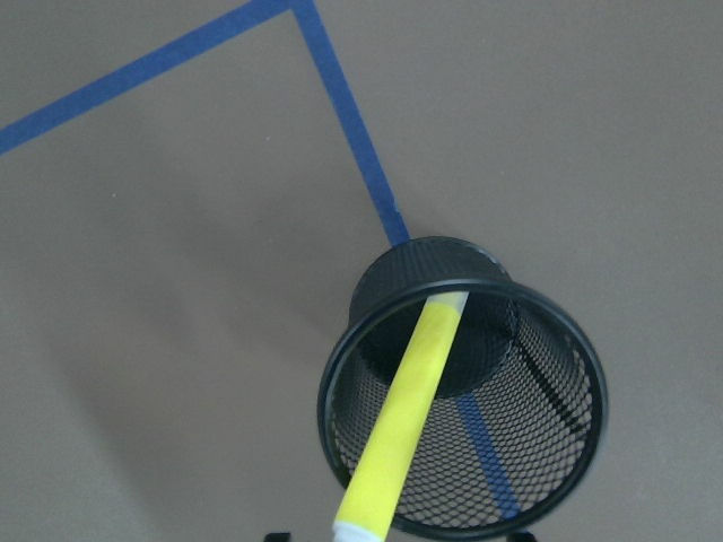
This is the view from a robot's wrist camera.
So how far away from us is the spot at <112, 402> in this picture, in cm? 28
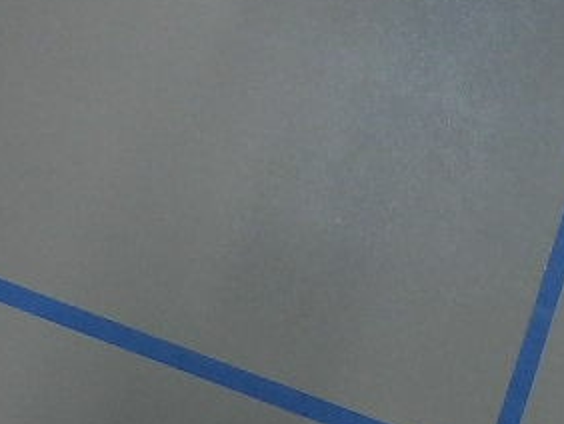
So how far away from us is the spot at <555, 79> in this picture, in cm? 45
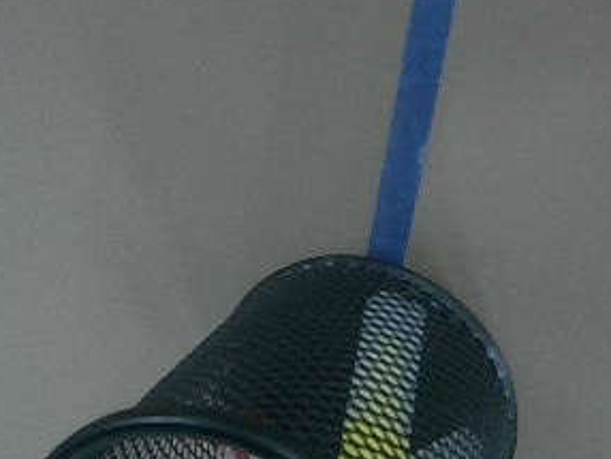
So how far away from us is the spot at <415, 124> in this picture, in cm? 24
